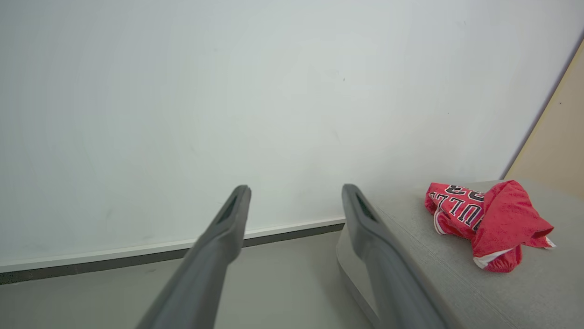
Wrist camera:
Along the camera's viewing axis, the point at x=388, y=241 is 7 centimetres out.
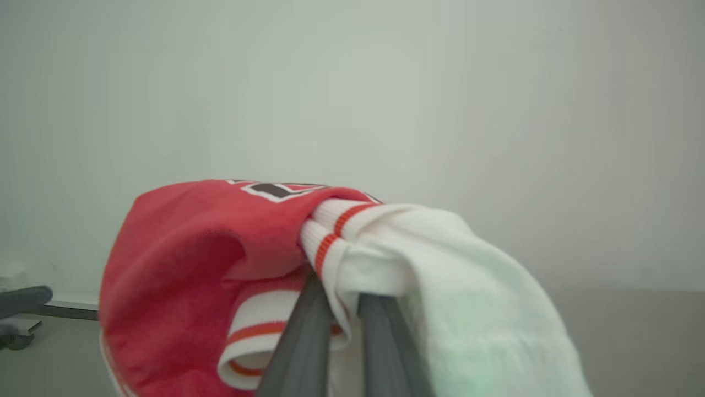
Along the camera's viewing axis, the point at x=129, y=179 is 67 centimetres out.
